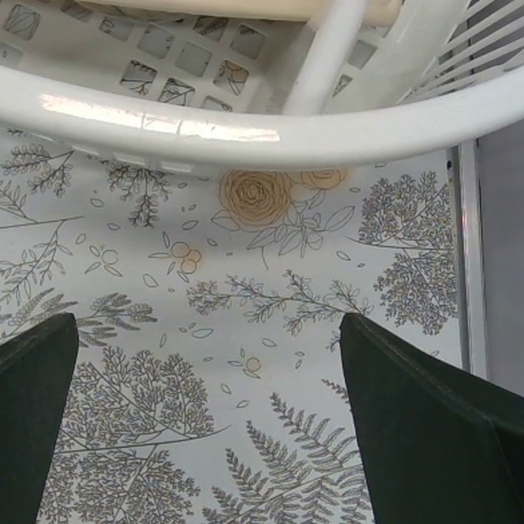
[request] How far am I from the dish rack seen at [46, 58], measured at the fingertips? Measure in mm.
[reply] 193 millimeters
